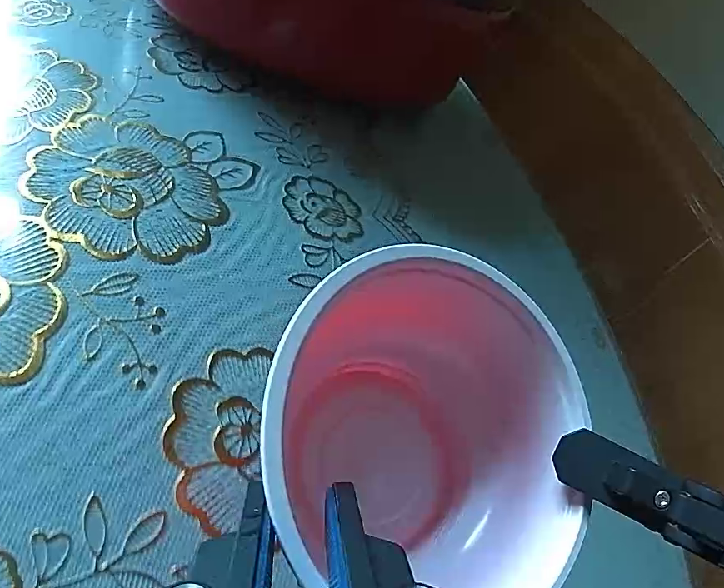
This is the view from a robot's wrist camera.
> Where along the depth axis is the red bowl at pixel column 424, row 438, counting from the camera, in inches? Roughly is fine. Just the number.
7
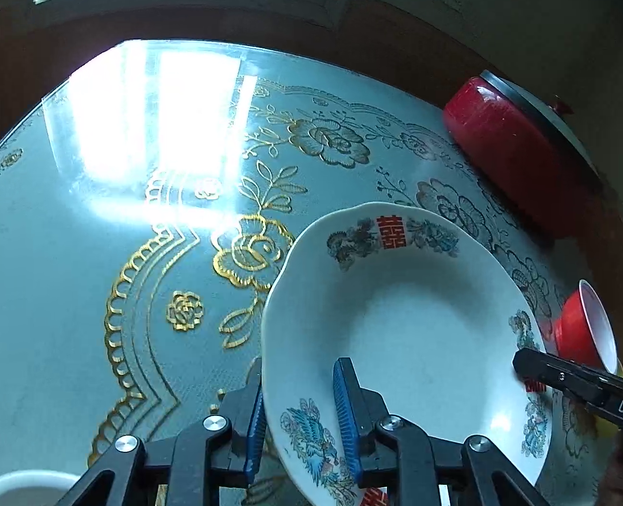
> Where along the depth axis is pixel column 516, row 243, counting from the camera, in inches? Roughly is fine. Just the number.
12
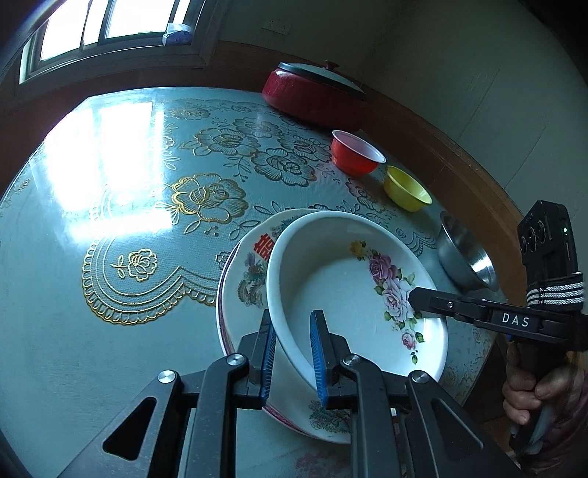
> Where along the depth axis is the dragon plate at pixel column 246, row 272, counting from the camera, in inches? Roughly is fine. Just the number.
6
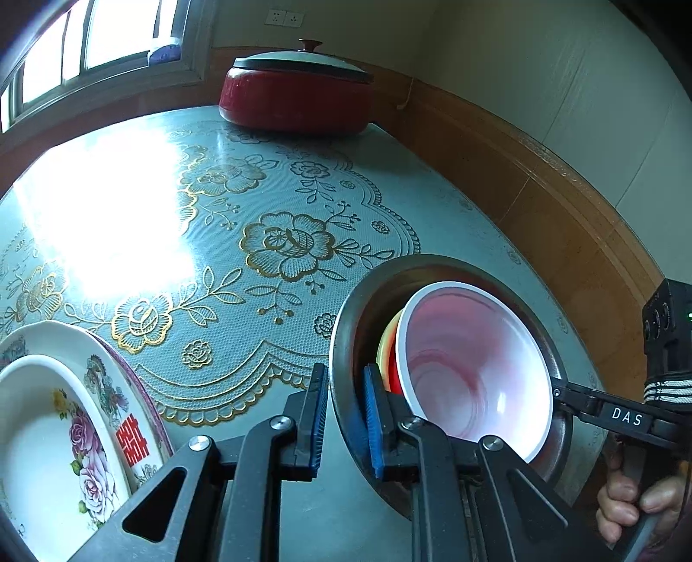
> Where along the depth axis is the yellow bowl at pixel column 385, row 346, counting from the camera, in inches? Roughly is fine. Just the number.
5
